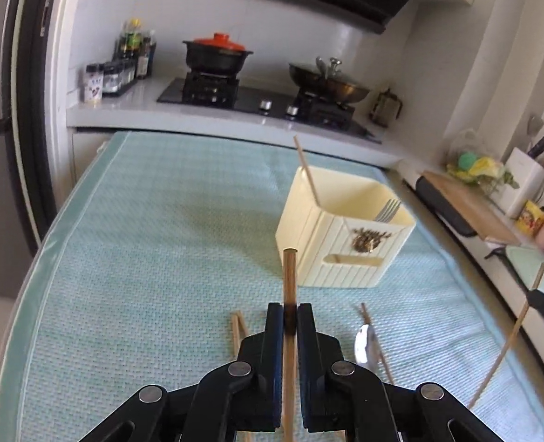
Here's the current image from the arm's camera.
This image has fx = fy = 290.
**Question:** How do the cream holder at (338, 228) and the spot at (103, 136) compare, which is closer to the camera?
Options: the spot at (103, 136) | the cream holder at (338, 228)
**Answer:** the cream holder at (338, 228)

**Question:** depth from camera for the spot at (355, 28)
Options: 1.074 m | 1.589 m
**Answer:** 1.074 m

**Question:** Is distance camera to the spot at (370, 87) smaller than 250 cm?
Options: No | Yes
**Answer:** Yes

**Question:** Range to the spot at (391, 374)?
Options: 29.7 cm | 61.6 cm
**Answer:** 29.7 cm

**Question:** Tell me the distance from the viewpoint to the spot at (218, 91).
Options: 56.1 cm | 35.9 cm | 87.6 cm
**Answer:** 87.6 cm

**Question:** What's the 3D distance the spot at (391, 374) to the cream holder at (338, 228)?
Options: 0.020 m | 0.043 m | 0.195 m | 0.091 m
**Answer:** 0.195 m

